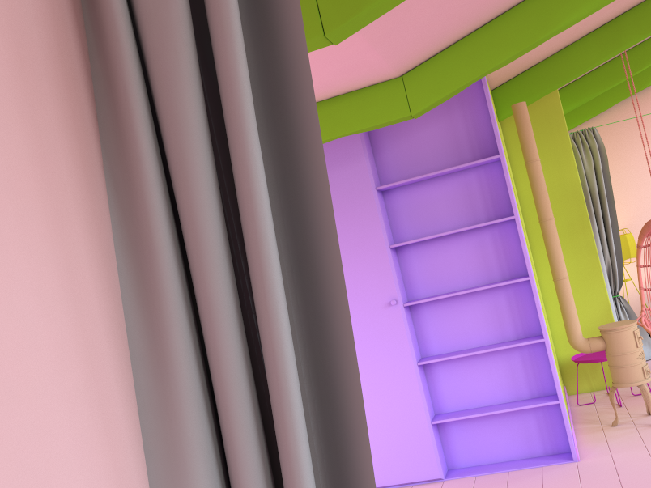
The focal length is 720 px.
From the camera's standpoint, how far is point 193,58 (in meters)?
1.06

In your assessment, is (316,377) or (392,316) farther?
(392,316)

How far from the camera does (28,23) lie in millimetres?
1047

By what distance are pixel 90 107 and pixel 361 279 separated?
460cm

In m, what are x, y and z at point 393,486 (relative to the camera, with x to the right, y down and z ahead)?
(0.54, 1.93, 5.66)

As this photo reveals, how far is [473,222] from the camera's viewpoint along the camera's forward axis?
5672 mm

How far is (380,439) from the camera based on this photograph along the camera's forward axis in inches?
223

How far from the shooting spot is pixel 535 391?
5559 millimetres

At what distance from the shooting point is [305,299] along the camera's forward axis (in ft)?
3.74

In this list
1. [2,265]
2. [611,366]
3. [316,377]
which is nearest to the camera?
[2,265]

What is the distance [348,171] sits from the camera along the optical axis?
5687 mm

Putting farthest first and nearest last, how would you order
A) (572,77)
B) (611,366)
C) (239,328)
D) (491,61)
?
(572,77), (611,366), (491,61), (239,328)

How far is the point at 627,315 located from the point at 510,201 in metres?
3.66

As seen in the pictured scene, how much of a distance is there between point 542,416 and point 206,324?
5.02 metres

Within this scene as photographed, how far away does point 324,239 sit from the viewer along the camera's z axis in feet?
3.50

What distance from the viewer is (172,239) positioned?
1081mm

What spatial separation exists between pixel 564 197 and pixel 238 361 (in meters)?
6.83

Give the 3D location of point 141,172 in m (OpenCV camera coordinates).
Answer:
(-0.28, -0.11, 1.08)

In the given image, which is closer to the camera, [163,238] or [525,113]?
[163,238]

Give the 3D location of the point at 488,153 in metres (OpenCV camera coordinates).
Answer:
(1.28, -0.71, 5.63)

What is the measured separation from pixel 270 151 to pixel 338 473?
0.52 meters

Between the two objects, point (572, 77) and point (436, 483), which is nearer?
point (436, 483)

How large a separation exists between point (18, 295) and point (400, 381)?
4.91 m
